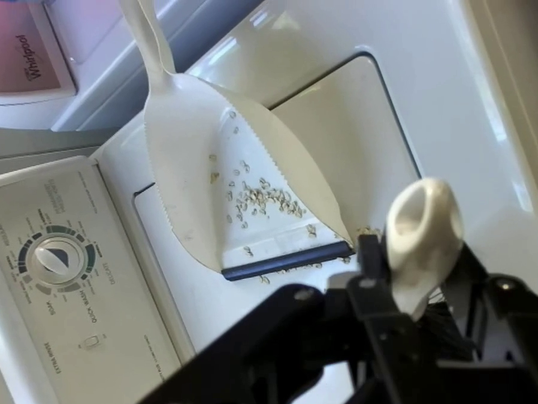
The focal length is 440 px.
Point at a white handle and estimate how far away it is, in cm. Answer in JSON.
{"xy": [423, 229], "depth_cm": 14.5}
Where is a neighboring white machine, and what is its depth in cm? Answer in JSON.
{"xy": [401, 83], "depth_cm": 35.1}
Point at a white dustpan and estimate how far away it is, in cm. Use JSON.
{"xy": [215, 133], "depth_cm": 48.7}
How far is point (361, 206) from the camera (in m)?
0.401
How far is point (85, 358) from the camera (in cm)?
60.2
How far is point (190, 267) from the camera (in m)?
0.588
